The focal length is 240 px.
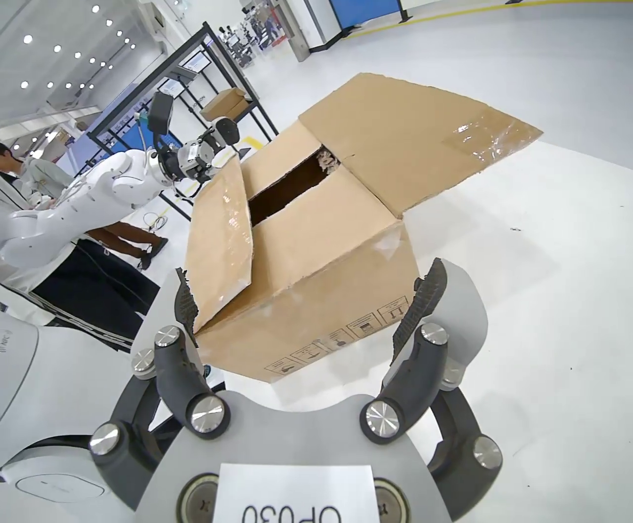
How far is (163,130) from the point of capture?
397mm

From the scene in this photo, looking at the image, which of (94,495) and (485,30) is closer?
(94,495)

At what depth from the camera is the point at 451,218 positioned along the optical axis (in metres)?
0.32

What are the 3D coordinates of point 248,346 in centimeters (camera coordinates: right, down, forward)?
(-6.3, 10.1, 25.8)

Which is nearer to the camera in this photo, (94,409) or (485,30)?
(94,409)

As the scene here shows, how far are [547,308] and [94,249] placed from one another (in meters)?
1.20

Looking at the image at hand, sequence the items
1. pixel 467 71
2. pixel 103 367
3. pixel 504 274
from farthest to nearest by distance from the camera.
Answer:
pixel 467 71 → pixel 103 367 → pixel 504 274

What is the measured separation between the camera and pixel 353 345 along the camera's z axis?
304 mm

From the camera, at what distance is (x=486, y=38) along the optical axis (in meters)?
1.65

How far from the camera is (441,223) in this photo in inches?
12.83

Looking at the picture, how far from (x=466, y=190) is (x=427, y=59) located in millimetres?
2456

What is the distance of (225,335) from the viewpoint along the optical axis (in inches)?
9.24

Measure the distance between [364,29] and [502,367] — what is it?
489.8cm

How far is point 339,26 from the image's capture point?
375.9 centimetres

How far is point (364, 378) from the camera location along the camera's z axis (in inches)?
10.90

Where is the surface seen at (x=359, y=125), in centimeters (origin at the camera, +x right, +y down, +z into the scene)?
(6.4, -15.3, 27.5)

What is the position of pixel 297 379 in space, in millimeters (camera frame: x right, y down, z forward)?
(-11, 171, 322)

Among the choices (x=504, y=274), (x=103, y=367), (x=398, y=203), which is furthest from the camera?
(x=103, y=367)

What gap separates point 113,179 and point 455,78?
2191 mm

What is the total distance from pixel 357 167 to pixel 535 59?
2.09 metres

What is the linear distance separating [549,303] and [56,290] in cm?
115.8

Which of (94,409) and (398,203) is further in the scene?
(94,409)

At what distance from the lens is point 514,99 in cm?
121.8
